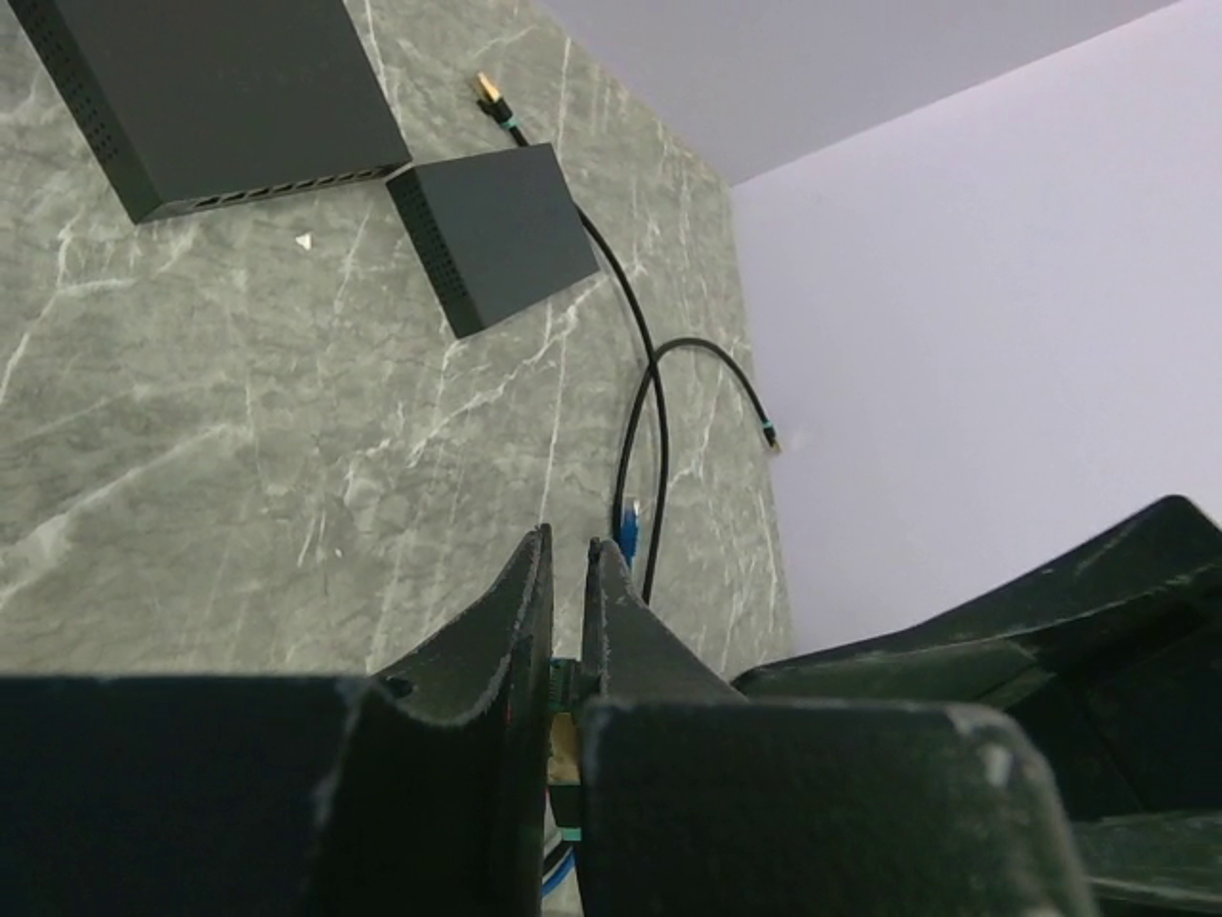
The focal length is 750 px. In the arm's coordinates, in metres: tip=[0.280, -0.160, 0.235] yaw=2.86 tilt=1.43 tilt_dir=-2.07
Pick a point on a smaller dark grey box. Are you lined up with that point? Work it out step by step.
Smaller dark grey box: at (501, 230)
Going straight down, the gripper lands at: (76, 651)
Error right in the image ≈ 0.154 m
Error up in the image ≈ 0.286 m
Image right, in the arm's axes = (cos(yaw), sin(yaw)) = (cos(2.86), sin(2.86)) = (-0.961, 0.278)
Image up, in the arm's axes = (-sin(yaw), cos(yaw)) = (-0.278, -0.961)
Move = error right · image right + error up · image up = 0.154 · (-0.961, 0.278) + 0.286 · (-0.278, -0.961) = (-0.228, -0.232) m
New position = tip + move = (0.280, -0.160) + (-0.228, -0.232) = (0.052, -0.392) m
Length of the move = √((-0.228)² + (-0.232)²) = 0.325 m
Lined up (within 0.02 m)? 0.325 ≥ 0.02, so no
